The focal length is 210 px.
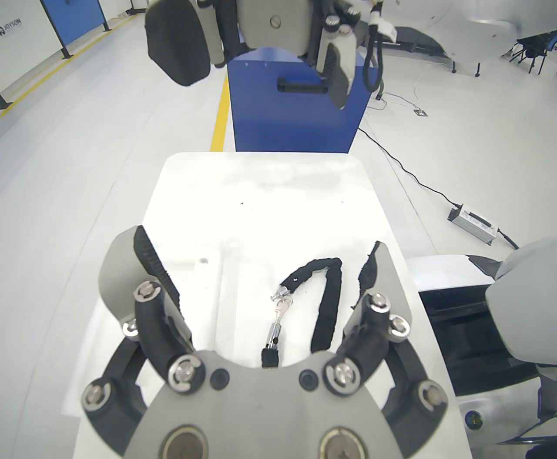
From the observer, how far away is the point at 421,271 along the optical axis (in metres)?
0.717

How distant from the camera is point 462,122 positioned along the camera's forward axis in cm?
201.4

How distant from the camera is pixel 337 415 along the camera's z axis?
0.160 ft

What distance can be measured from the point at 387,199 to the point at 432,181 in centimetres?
47.0

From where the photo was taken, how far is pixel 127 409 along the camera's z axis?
0.057 meters

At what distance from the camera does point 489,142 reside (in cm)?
185.5

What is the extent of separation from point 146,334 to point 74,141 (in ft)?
7.671

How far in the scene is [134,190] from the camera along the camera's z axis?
1331mm

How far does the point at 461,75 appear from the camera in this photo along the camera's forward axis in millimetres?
2740

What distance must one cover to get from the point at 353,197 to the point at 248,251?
320 millimetres

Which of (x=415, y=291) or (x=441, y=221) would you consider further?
(x=441, y=221)

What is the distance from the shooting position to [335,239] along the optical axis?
1.571ft

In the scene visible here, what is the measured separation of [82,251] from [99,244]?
0.298ft

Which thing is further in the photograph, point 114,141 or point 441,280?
point 114,141

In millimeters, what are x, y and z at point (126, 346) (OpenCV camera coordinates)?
(-52, 41, 74)

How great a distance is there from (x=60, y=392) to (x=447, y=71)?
5.064 metres

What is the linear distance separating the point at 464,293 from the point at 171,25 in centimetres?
95.6

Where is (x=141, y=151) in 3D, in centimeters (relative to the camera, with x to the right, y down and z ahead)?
(-95.1, -62.1, 154.9)

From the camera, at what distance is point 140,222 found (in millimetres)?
1196

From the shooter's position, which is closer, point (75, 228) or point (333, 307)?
point (333, 307)

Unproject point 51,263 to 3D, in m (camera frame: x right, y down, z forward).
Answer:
(-1.153, 0.159, 1.040)

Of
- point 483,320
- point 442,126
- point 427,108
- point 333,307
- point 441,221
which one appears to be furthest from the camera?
point 427,108

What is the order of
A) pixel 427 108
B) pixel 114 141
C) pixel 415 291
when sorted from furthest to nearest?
pixel 427 108 > pixel 114 141 > pixel 415 291
